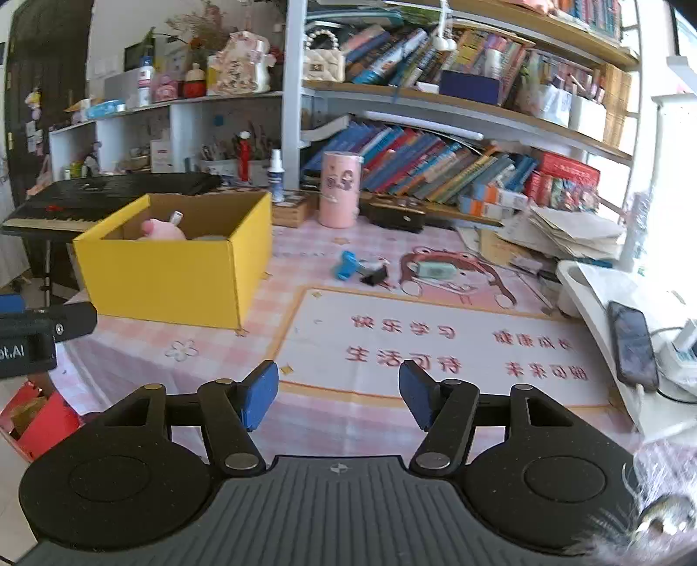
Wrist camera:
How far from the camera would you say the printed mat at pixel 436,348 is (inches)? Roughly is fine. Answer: The depth is 15 inches.
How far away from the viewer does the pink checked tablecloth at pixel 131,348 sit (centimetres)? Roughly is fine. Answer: 33 centimetres.
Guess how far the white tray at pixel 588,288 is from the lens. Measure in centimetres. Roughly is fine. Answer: Its depth is about 40 centimetres.
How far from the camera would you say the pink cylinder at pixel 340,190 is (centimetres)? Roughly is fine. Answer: Close to 64 centimetres.
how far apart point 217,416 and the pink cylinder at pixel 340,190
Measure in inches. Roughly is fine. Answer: Roughly 24 inches in a straight line.
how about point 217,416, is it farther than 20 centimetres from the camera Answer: no
